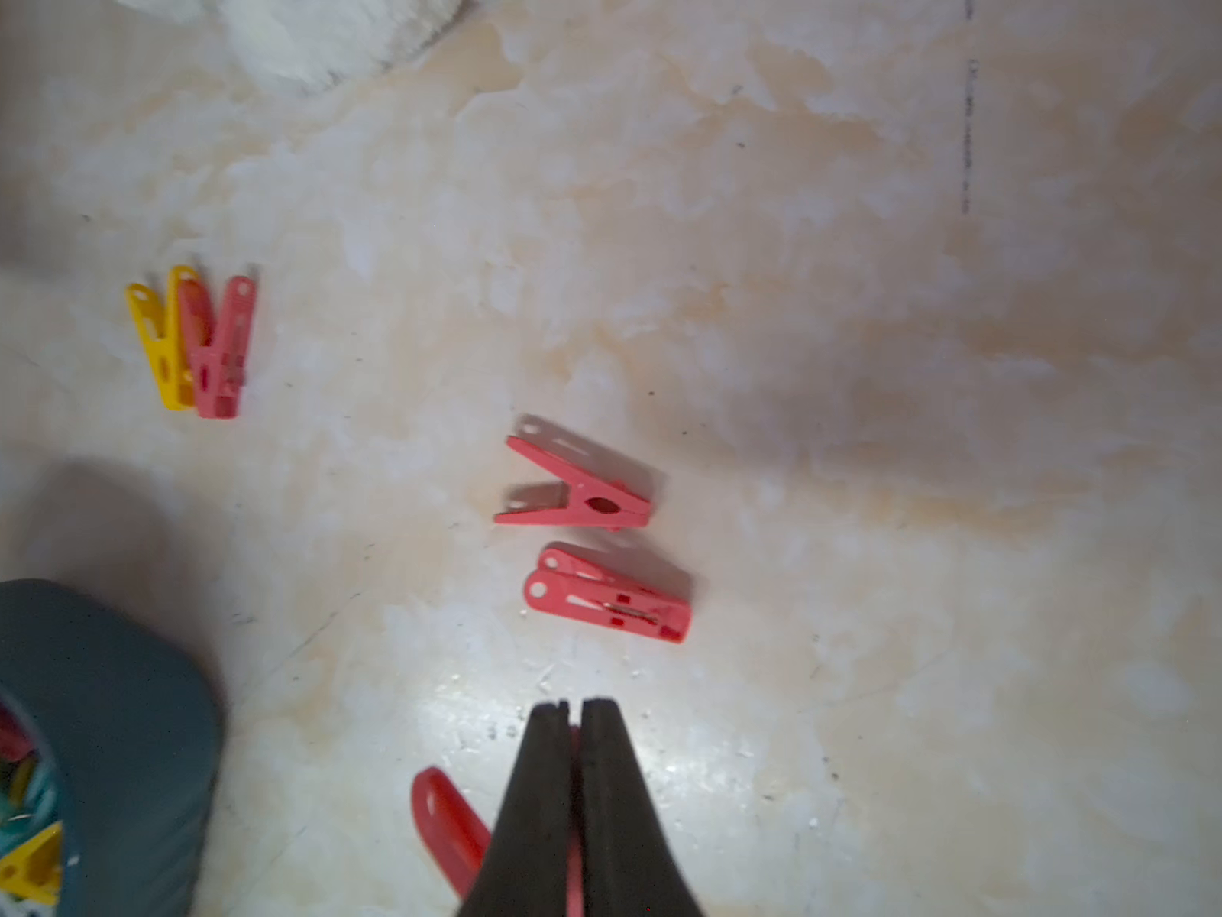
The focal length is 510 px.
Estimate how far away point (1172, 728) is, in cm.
14.8
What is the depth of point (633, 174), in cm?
18.3
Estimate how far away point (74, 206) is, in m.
0.244
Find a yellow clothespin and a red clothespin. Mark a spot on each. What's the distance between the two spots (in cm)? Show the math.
Yellow clothespin: at (160, 322), depth ≈ 22.8 cm
Red clothespin: at (577, 590), depth ≈ 16.4 cm
Difference across the image ≈ 20.7 cm
Depth difference = 22.8 - 16.4 = 6.4 cm
Total distance = √(difference across the image² + depth difference²) = √(20.7² + 6.4²) = 21.7 cm
